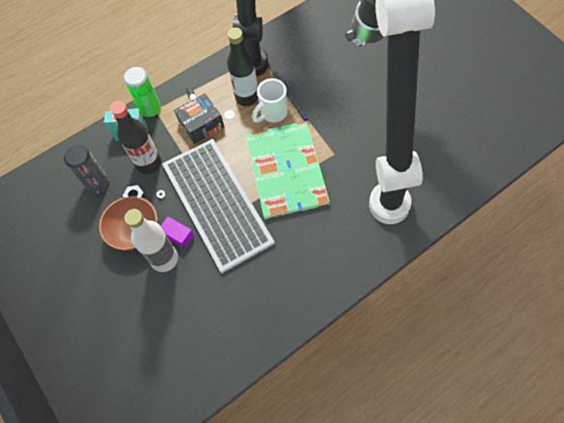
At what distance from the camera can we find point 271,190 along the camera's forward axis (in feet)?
4.227

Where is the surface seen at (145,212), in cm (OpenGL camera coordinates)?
(-30.1, -0.2, -128.7)

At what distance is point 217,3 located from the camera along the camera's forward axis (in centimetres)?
236.5

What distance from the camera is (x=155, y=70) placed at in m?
2.242

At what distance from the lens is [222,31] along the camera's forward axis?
2.304 m

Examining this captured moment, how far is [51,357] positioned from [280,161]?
0.621 metres

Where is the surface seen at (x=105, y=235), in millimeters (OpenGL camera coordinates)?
(-375, -49, -1248)

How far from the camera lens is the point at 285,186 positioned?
1.290m

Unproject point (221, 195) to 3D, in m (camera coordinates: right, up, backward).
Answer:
(-0.135, 0.036, -1.291)

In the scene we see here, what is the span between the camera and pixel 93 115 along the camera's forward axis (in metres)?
2.172

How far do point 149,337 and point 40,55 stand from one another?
157.0 cm

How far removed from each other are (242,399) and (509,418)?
2.578 feet

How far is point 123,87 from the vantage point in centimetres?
221.8

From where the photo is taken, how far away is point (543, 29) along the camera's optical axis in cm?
145.0

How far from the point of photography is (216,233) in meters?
1.255

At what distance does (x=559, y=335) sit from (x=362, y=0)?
127.1 cm
